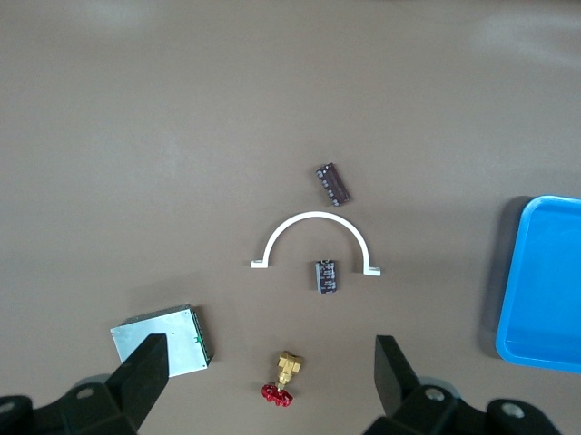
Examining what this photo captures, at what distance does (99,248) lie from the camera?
56.5 centimetres

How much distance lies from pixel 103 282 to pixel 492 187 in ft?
2.092

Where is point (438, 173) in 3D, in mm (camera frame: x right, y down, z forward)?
(225, -74, 543)

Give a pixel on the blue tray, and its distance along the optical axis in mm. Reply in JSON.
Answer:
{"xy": [545, 282], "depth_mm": 555}

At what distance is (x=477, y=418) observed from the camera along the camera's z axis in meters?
0.101

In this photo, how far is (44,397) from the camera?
591 millimetres

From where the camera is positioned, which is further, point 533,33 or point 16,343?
point 16,343

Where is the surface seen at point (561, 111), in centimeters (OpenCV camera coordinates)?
(40.8, -16.7, 53.0)

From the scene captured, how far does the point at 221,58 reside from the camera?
0.533 meters

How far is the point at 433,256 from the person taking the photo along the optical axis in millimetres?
556

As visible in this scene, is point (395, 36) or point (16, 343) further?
point (16, 343)

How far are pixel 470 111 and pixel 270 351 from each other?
49.3 cm

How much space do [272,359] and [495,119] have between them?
0.516 metres

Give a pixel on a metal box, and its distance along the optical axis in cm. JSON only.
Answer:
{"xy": [185, 344], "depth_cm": 53.7}

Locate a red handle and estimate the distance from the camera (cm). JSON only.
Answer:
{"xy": [277, 396], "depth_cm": 54.9}

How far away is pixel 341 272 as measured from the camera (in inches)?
22.09

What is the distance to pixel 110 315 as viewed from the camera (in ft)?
1.888

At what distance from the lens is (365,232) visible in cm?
55.4

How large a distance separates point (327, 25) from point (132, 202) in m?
0.407
